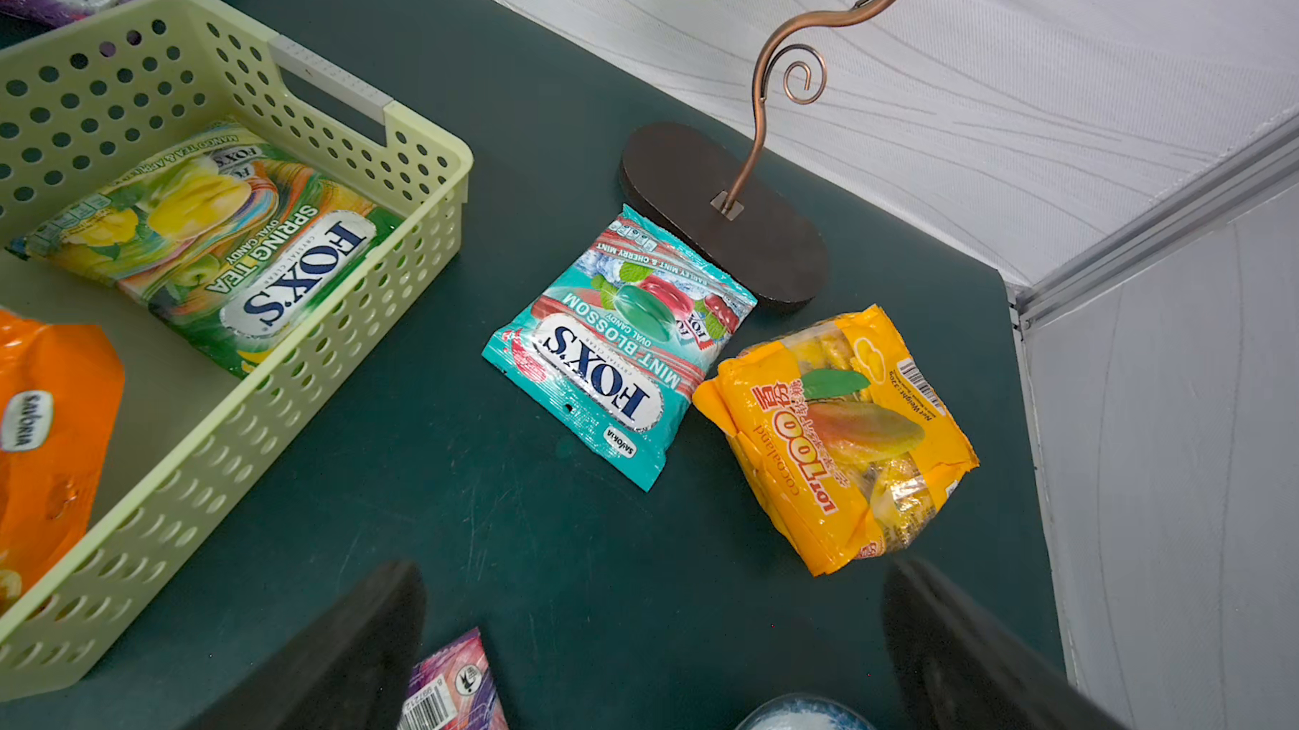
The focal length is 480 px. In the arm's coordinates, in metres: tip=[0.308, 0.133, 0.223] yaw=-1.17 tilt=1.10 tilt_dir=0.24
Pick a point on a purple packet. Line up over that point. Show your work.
Purple packet: pixel (451, 714)
Going straight down, the gripper lands at: (533, 645)
Gap right in the picture ~ -0.036 m
Gap up in the picture ~ -0.027 m
Picture right, in the arm's axes = (cos(yaw), sin(yaw)) = (cos(-1.17), sin(-1.17)) = (0.390, -0.921)
Picture up, in the arm's axes = (-sin(yaw), cos(yaw)) = (0.921, 0.390)
Move = gap right * picture right + gap up * picture up = -0.036 * (0.390, -0.921) + (-0.027) * (0.921, 0.390) = (-0.039, 0.023) m
Target = tip + move = (0.308, 0.133) + (-0.039, 0.023) = (0.269, 0.156) m
Distance to move = sqrt((-0.039)**2 + 0.023**2) = 0.045 m
Lined up before moving (within 0.02 m)? 0.045 >= 0.02, so no
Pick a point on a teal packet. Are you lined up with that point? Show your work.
Teal packet: pixel (613, 347)
Going straight down, the gripper lands at: (533, 645)
Gap right in the picture ~ 0.030 m
Gap up in the picture ~ 0.165 m
Picture right, in the arm's axes = (cos(yaw), sin(yaw)) = (cos(-1.17), sin(-1.17)) = (0.390, -0.921)
Picture up, in the arm's axes = (-sin(yaw), cos(yaw)) = (0.921, 0.390)
Move = gap right * picture right + gap up * picture up = 0.030 * (0.390, -0.921) + 0.165 * (0.921, 0.390) = (0.164, 0.037) m
Target = tip + move = (0.308, 0.133) + (0.164, 0.037) = (0.472, 0.170) m
Distance to move = sqrt(0.164**2 + 0.037**2) = 0.168 m
Lined up (within 0.02 m)? 0.168 >= 0.02, so no
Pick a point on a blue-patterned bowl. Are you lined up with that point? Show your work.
Blue-patterned bowl: pixel (799, 723)
Going straight down, the gripper lands at: (533, 645)
Gap right in the picture ~ 0.133 m
Gap up in the picture ~ -0.030 m
Picture right, in the arm's axes = (cos(yaw), sin(yaw)) = (cos(-1.17), sin(-1.17)) = (0.390, -0.921)
Picture up, in the arm's axes = (-sin(yaw), cos(yaw)) = (0.921, 0.390)
Move = gap right * picture right + gap up * picture up = 0.133 * (0.390, -0.921) + (-0.030) * (0.921, 0.390) = (0.024, -0.134) m
Target = tip + move = (0.308, 0.133) + (0.024, -0.134) = (0.332, -0.001) m
Distance to move = sqrt(0.024**2 + (-0.134)**2) = 0.136 m
Lined up (within 0.02 m)? 0.136 >= 0.02, so no
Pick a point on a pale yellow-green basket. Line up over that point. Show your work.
Pale yellow-green basket: pixel (202, 54)
Going straight down, the gripper lands at: (533, 645)
Gap right in the picture ~ -0.257 m
Gap up in the picture ~ 0.285 m
Picture right, in the arm's axes = (cos(yaw), sin(yaw)) = (cos(-1.17), sin(-1.17)) = (0.390, -0.921)
Picture up, in the arm's axes = (-sin(yaw), cos(yaw)) = (0.921, 0.390)
Move = gap right * picture right + gap up * picture up = -0.257 * (0.390, -0.921) + 0.285 * (0.921, 0.390) = (0.162, 0.348) m
Target = tip + move = (0.308, 0.133) + (0.162, 0.348) = (0.470, 0.481) m
Distance to move = sqrt(0.162**2 + 0.348**2) = 0.384 m
Lined up before moving (within 0.02 m)? 0.384 >= 0.02, so no
